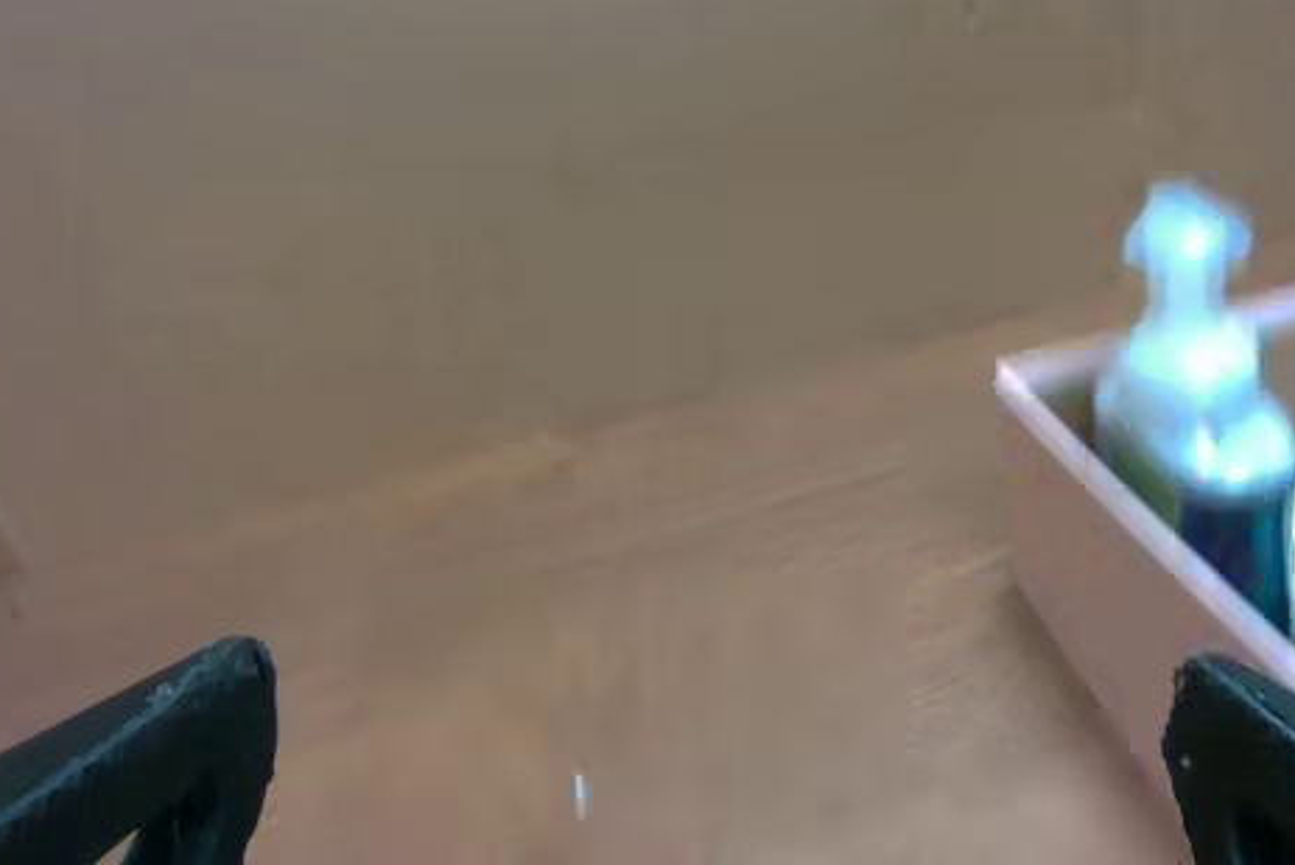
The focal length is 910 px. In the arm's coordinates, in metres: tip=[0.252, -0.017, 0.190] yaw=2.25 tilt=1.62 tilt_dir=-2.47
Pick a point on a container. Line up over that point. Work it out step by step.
Container: at (1092, 530)
Going straight down, the gripper lands: below the image
Offset right in the image ≈ 0.095 m
Offset up in the image ≈ 0.179 m
Image right, in the arm's axes = (cos(yaw), sin(yaw)) = (cos(2.25), sin(2.25)) = (-0.628, 0.778)
Image up, in the arm's axes = (-sin(yaw), cos(yaw)) = (-0.778, -0.628)
Move = offset right × image right + offset up × image up = 0.095 × (-0.628, 0.778) + 0.179 × (-0.778, -0.628) = (-0.199, -0.039) m
New position = tip + move = (0.252, -0.017) + (-0.199, -0.039) = (0.053, -0.056) m
Length of the move = √((-0.199)² + (-0.039)²) = 0.203 m
Lined up to begin with (within 0.02 m)? 0.203 ≥ 0.02, so no
